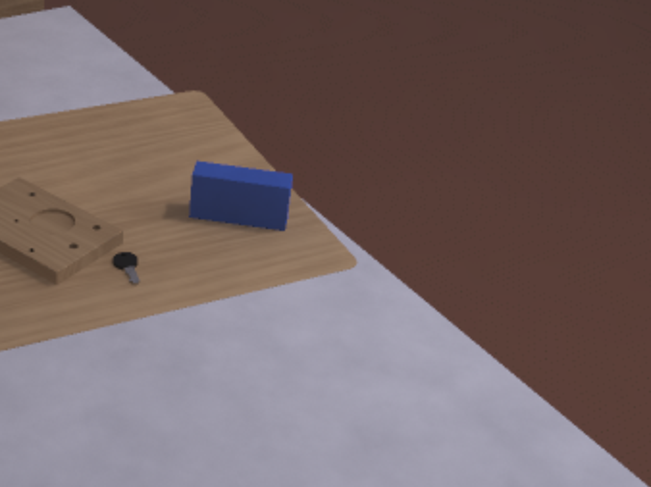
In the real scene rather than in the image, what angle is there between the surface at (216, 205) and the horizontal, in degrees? 90 deg
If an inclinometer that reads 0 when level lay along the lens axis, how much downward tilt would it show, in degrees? 35 deg
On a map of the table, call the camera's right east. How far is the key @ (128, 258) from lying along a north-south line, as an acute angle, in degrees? 36 deg
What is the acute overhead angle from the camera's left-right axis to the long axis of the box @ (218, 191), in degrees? 4 deg
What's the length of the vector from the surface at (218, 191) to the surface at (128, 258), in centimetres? 10.5cm
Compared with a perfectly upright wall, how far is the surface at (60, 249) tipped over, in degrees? 89 deg
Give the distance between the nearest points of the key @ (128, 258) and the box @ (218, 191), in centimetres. 7.9cm
